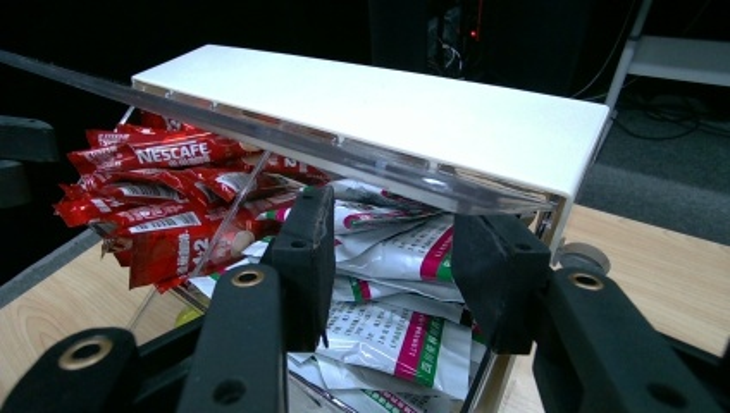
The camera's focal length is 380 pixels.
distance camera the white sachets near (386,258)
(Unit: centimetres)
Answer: 15 cm from the camera.
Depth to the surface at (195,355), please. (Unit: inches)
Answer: Looks like 2 in.
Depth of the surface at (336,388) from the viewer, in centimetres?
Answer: Close to 13 cm.
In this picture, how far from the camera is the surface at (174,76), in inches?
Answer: Roughly 9 in from the viewpoint.
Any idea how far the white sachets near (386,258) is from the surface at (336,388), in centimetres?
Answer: It comes to 5 cm.
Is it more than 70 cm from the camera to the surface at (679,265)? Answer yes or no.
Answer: no
